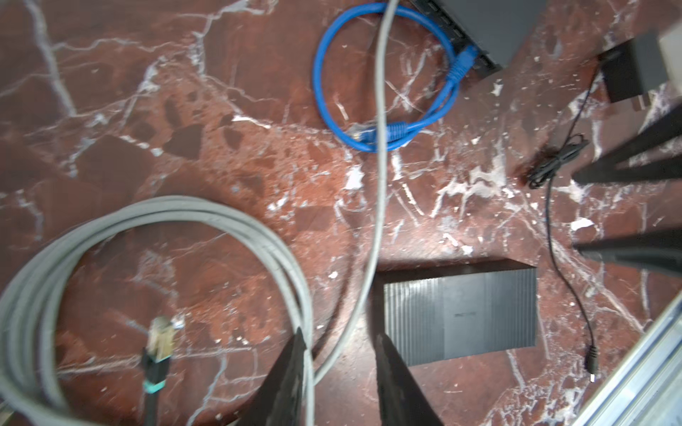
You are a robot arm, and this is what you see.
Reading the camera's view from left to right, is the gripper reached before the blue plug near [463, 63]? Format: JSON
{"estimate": "yes"}
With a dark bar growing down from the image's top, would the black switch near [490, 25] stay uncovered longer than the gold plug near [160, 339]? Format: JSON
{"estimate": "no"}
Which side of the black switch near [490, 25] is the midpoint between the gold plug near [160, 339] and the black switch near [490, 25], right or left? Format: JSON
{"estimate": "left"}
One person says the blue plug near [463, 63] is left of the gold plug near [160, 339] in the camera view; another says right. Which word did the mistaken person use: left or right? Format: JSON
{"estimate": "left"}
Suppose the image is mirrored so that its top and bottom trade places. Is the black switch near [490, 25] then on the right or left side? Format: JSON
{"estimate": "right"}
